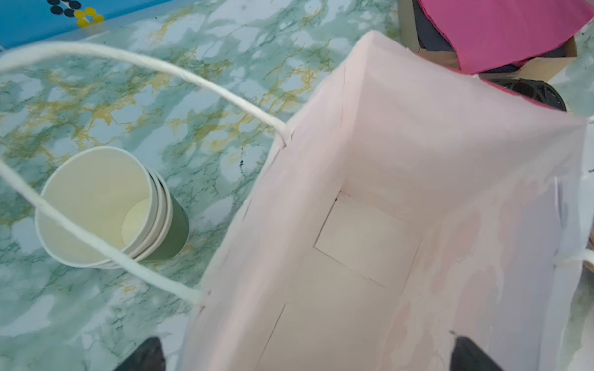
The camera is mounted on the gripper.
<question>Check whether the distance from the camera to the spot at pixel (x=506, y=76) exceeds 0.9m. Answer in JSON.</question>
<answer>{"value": false}</answer>
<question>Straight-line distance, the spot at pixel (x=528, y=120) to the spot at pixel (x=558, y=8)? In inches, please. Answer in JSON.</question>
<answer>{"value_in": 15.4}</answer>
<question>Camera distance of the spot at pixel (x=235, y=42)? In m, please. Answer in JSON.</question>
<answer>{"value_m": 0.467}</answer>
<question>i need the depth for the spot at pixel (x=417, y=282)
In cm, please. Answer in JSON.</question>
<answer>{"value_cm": 32.0}</answer>
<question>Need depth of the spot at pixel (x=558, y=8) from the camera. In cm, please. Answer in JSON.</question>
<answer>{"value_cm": 42.6}</answer>
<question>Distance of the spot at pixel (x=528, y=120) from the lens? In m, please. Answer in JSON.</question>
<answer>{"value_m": 0.173}</answer>
